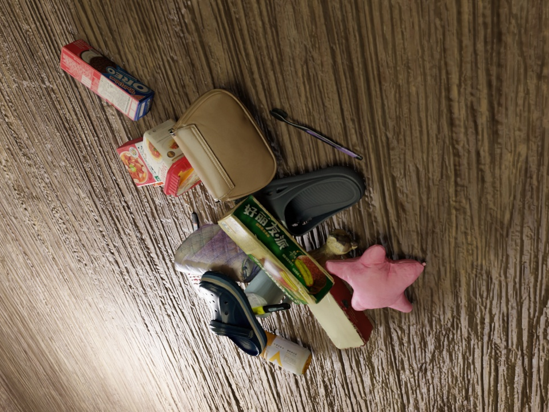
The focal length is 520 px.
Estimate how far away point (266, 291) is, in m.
1.135
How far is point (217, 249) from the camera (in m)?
1.128
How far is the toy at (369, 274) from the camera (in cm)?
101.6
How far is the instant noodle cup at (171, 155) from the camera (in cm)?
108.6
